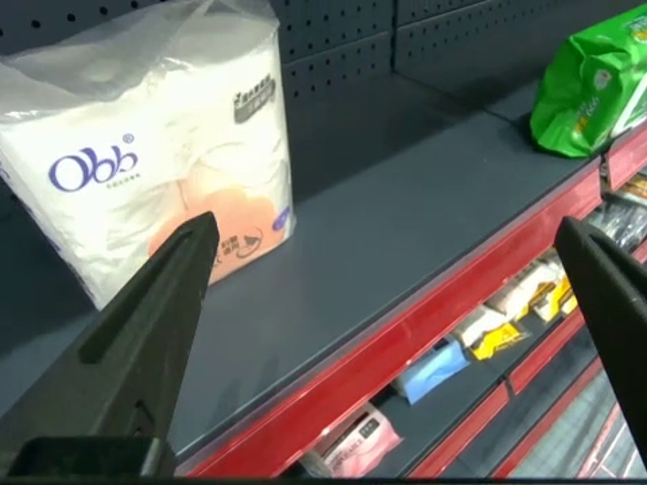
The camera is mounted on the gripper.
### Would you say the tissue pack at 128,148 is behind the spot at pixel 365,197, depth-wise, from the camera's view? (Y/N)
N

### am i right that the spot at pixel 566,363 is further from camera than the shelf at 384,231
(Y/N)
Y

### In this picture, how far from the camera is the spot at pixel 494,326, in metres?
0.740 m

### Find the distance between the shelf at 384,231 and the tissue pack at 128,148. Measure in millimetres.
201 mm

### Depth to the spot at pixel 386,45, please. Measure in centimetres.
61.3 cm

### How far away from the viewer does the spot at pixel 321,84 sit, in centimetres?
56.6 cm

